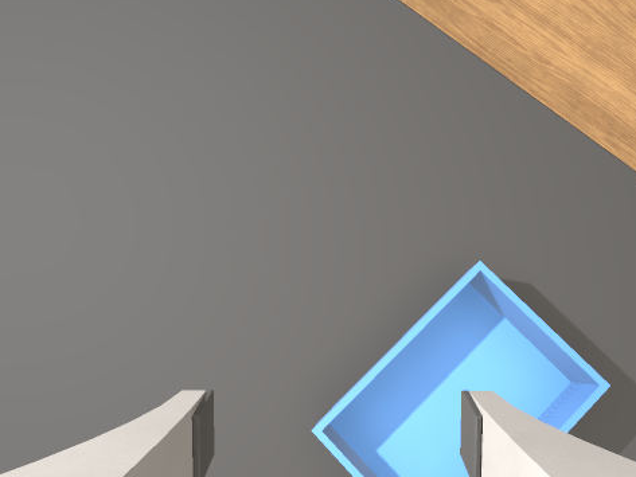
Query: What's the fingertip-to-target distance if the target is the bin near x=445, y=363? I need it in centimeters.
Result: approximately 36.7 cm
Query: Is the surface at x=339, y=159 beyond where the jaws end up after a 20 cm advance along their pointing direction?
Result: yes
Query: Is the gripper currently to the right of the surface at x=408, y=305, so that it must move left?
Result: no
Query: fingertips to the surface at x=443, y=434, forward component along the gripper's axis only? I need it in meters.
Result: approximately 0.326 m
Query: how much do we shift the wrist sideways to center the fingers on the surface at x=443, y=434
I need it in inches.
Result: right 3.2 in
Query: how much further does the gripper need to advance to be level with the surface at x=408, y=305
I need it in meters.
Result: approximately 0.361 m
